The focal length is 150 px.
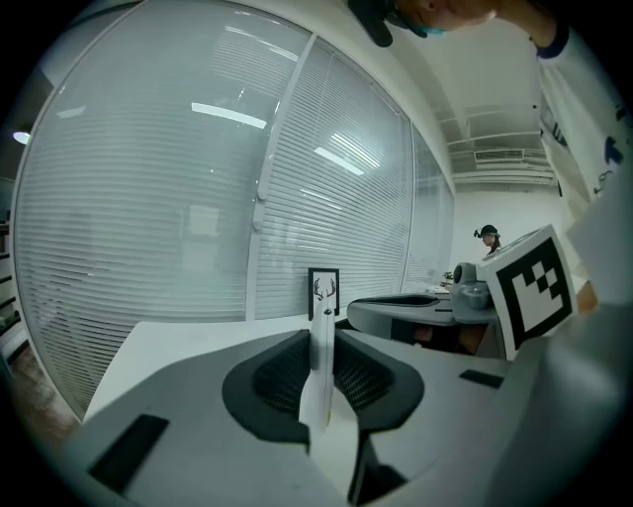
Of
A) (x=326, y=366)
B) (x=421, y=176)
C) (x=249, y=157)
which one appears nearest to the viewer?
(x=326, y=366)

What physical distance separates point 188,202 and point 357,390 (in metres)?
0.536

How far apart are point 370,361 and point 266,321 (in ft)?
1.670

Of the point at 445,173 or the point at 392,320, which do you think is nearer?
the point at 392,320

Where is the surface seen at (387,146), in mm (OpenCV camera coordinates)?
(466, -735, 818)

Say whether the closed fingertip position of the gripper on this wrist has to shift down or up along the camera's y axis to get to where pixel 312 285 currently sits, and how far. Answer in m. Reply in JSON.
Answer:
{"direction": "down", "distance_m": 0.064}

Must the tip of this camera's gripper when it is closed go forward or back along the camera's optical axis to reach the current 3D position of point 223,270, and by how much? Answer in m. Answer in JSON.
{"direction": "forward", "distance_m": 0.311}

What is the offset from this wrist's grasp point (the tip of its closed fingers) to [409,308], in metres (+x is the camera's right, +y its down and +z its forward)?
(0.071, -0.007, 0.003)

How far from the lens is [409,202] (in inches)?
40.50

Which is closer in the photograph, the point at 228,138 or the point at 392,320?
the point at 392,320

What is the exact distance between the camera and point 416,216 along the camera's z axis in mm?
1119

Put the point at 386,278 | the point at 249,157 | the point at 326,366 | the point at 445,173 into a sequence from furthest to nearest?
1. the point at 445,173
2. the point at 386,278
3. the point at 249,157
4. the point at 326,366

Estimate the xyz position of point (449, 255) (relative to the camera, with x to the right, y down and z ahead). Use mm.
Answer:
(2274, 13, 2084)

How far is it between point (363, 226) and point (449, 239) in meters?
2.293

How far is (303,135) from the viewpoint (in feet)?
1.658

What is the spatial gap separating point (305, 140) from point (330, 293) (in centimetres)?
64.3

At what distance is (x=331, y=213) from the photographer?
2.069 ft

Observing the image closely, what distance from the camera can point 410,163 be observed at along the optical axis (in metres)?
1.015

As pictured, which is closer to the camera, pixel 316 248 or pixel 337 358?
pixel 337 358

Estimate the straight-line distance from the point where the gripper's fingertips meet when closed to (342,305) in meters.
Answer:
0.666

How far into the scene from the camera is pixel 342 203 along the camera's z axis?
2.157 feet

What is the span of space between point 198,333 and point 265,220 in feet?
1.343

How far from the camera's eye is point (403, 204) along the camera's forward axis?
968 mm

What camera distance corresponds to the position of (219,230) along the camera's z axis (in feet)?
1.317

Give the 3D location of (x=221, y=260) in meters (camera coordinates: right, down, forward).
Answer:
(-0.300, 0.018, 0.415)

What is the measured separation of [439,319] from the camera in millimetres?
84
